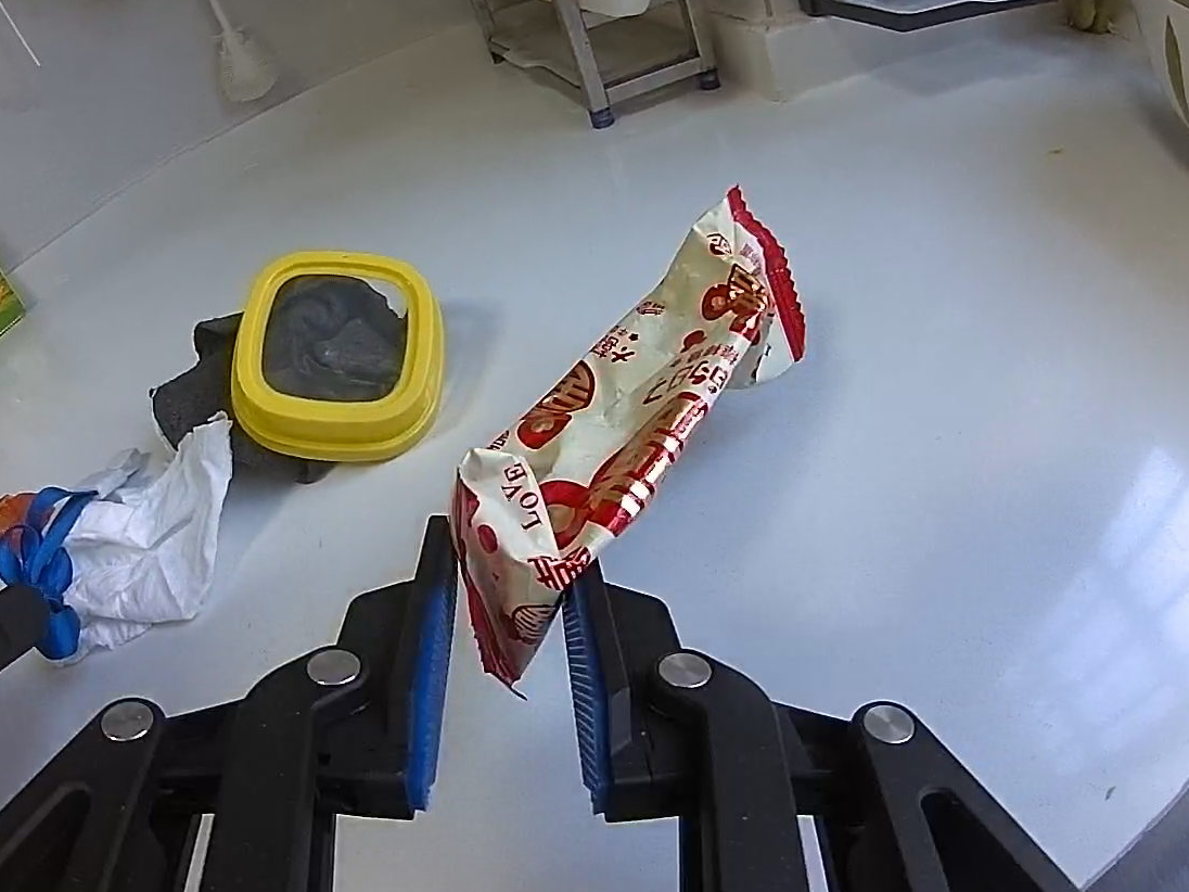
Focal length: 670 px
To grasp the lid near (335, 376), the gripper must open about 66 millimetres.
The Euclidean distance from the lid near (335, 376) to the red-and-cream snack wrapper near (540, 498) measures 111 millimetres.
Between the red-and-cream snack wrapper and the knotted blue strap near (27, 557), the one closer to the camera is the red-and-cream snack wrapper.
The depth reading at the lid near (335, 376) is 204 millimetres.
